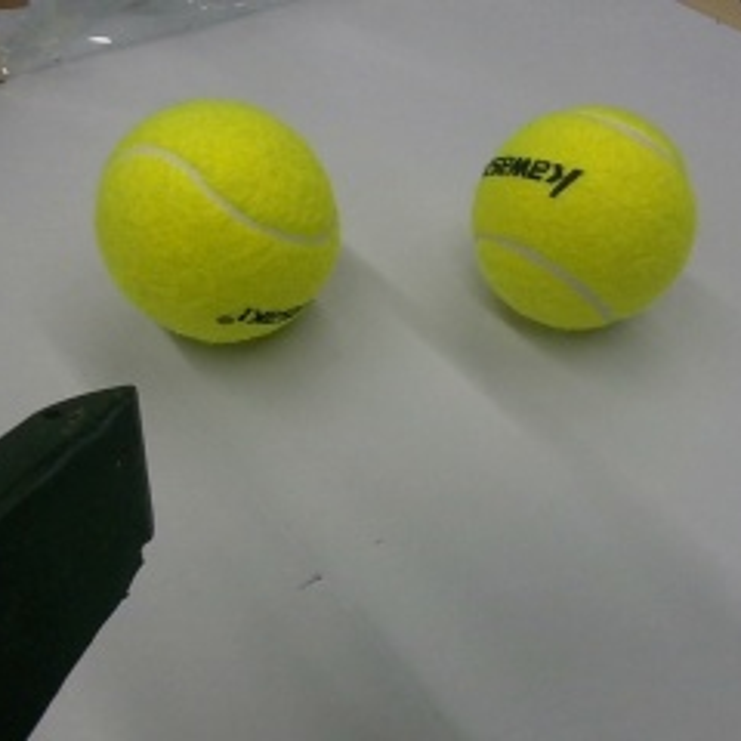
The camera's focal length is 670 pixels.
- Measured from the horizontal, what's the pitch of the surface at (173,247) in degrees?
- 59°
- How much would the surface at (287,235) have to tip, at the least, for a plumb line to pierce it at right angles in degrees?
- 63°
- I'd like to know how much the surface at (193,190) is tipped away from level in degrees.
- 35°
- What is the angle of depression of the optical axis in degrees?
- 52°
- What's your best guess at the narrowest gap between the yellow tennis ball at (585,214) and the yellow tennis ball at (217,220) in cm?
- 4 centimetres
